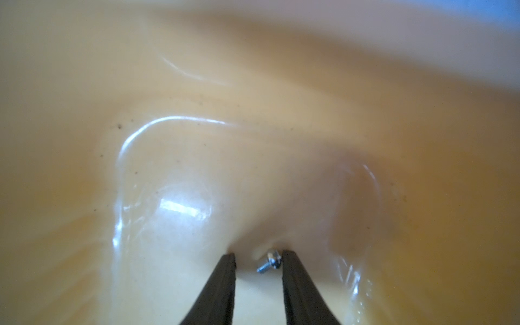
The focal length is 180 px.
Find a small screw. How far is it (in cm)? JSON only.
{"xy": [269, 262], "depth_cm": 9.9}
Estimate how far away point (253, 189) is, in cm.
9.4
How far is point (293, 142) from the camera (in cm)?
8.9
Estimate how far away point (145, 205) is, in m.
0.097
